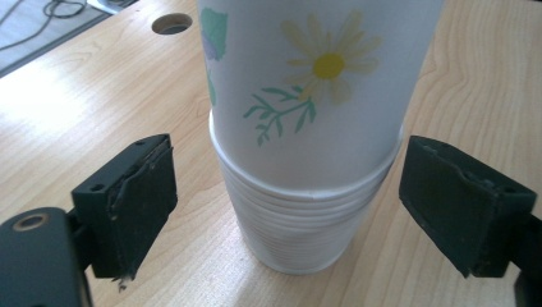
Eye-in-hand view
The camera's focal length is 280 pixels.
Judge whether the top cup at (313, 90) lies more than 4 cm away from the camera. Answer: yes
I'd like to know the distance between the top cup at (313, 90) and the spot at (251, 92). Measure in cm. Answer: 1.4 cm
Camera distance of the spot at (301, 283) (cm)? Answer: 16.0 cm
